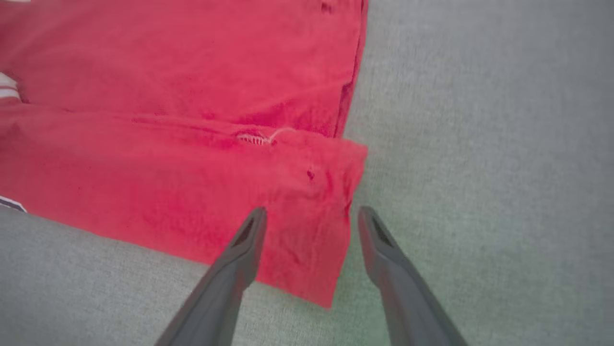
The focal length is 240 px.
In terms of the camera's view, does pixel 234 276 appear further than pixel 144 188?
No

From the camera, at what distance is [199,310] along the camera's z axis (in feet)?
0.201

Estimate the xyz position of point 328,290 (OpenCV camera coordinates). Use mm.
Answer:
(12, 69, 137)

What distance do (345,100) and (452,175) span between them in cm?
8.4

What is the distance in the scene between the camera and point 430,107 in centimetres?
16.0

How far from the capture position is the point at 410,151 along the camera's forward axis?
0.152 meters

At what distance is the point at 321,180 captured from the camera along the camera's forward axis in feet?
0.451

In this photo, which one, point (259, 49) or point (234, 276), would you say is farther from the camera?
point (259, 49)

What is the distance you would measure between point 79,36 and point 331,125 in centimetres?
23.3

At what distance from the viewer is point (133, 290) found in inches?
5.97

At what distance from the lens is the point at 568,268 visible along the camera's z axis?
0.422 feet

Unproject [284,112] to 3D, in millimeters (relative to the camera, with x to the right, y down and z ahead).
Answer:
(-15, -40, 157)

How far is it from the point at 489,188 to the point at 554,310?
0.075 m

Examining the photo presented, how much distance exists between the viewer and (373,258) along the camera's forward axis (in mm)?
84

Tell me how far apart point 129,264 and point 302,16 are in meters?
0.221

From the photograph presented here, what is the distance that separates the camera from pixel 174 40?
0.184 metres

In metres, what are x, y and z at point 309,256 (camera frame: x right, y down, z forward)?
(0.001, 0.048, 0.136)

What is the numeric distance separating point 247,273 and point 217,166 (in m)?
0.084

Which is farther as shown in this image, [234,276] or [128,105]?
[128,105]

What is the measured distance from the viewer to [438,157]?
150 millimetres
